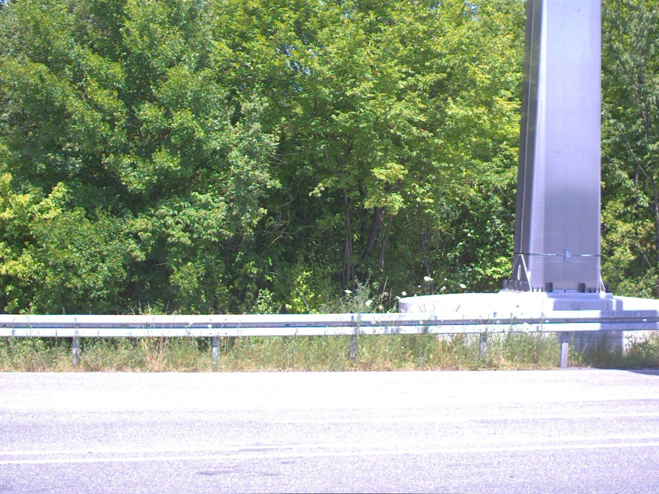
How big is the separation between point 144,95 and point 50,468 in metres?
13.4

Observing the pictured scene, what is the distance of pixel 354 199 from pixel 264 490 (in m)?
18.4

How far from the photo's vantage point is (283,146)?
71.7 ft

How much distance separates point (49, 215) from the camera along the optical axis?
22.1 meters

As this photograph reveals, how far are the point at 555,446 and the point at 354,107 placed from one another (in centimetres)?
1463

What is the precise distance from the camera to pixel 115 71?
21.8 meters

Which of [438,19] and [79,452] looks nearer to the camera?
[79,452]

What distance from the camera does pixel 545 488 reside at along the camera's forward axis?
29.8 feet

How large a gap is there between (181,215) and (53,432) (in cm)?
1014

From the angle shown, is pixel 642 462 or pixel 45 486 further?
pixel 642 462

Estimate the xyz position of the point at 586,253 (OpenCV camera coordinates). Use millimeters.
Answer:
(4275, 104, 23462)

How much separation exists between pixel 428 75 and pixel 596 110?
10.3 ft

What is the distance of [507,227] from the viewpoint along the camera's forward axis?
2963cm

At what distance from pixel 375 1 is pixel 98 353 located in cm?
813

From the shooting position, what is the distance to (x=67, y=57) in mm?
21948

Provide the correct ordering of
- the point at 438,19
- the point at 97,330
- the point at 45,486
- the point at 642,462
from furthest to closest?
1. the point at 438,19
2. the point at 97,330
3. the point at 642,462
4. the point at 45,486

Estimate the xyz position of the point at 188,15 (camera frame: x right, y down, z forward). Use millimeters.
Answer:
(-2234, -3643, 22343)

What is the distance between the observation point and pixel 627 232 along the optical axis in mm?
28856

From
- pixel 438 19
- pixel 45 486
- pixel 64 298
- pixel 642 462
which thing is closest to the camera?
pixel 45 486

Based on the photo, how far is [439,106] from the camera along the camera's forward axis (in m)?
23.5

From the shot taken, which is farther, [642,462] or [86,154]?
[86,154]

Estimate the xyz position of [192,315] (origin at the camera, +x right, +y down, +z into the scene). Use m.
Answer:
(-1.95, 0.97, 20.08)

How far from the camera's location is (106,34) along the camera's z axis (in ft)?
72.8
